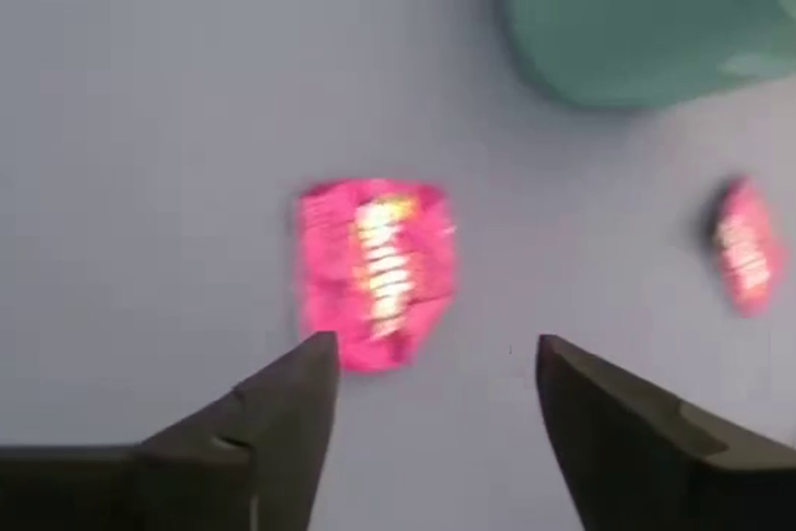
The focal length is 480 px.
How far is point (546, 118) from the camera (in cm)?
25.7
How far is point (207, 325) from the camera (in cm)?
17.4
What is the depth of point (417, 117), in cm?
22.1
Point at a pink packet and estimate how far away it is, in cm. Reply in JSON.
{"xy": [379, 255], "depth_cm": 20.1}
